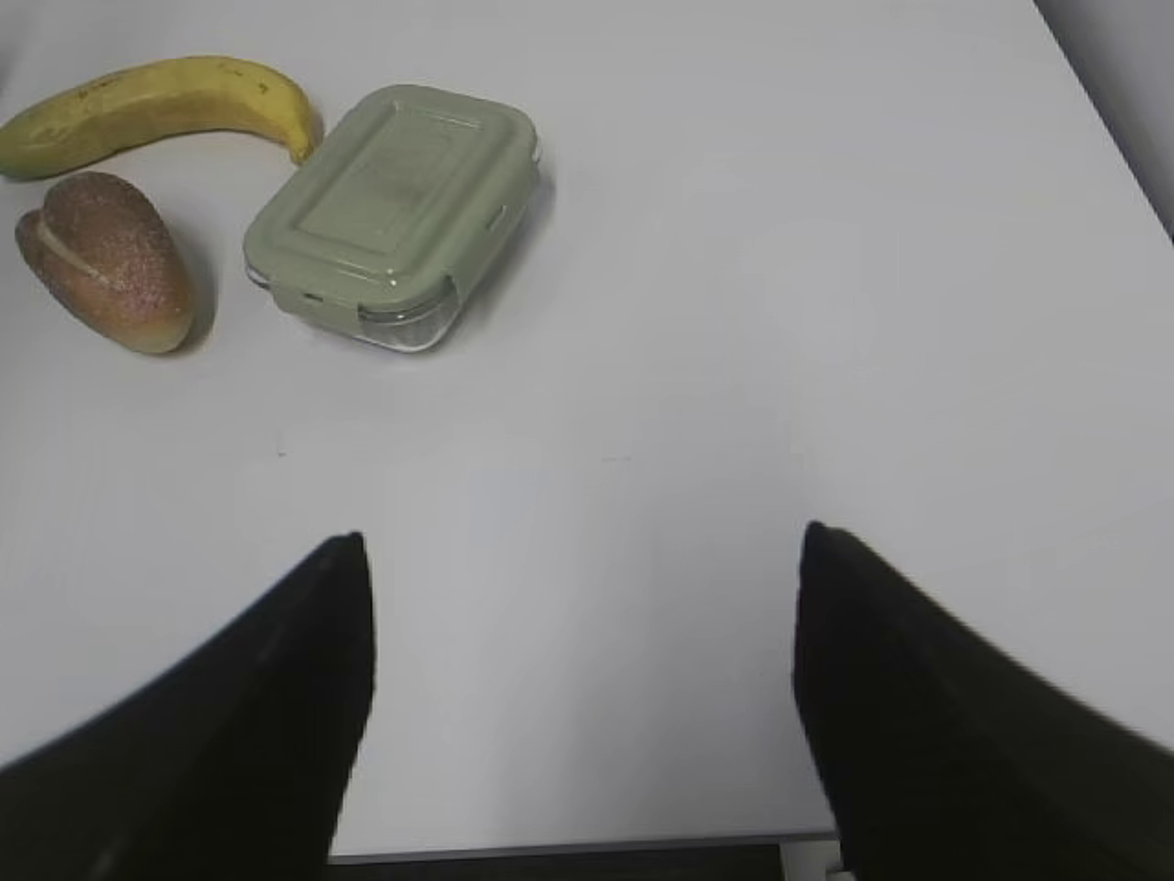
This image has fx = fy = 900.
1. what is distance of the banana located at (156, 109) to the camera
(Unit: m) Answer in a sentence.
The camera sees the banana located at (156, 109) at a depth of 0.516 meters.
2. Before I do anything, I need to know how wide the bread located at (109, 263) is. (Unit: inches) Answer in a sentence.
To grasp the bread located at (109, 263), the gripper must open about 2.3 inches.
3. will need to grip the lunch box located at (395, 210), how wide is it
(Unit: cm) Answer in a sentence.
The span of the lunch box located at (395, 210) from edge to edge is 10.2 centimeters.
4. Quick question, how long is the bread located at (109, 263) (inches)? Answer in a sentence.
The estimated length of the bread located at (109, 263) is 3.8 inches.
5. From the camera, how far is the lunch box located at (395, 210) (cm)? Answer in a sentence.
From the lens, the lunch box located at (395, 210) is about 40.4 centimeters away.
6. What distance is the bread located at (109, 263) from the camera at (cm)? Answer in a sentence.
From where the picture was taken, the bread located at (109, 263) is about 40.6 centimeters away.
